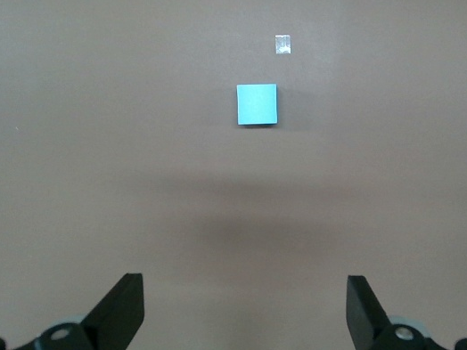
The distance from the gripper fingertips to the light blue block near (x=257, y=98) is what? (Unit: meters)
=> 0.423
